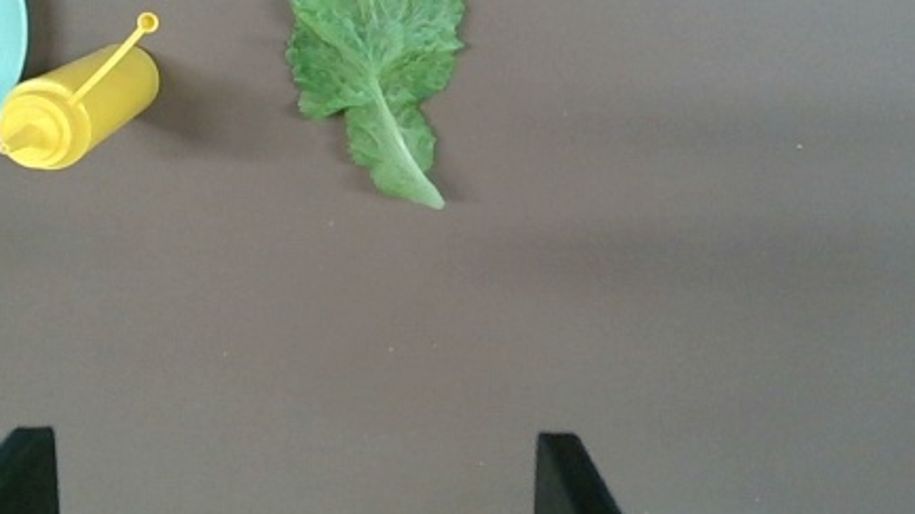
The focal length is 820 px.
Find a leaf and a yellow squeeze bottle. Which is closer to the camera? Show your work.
Leaf: at (375, 45), depth: about 51.7 cm
Yellow squeeze bottle: at (68, 108), depth: about 40.4 cm
Comparison: 40.4 < 51.7
Closer to the camera: yellow squeeze bottle
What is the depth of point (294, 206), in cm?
56.6
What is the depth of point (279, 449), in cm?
61.7
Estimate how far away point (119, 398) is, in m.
0.610
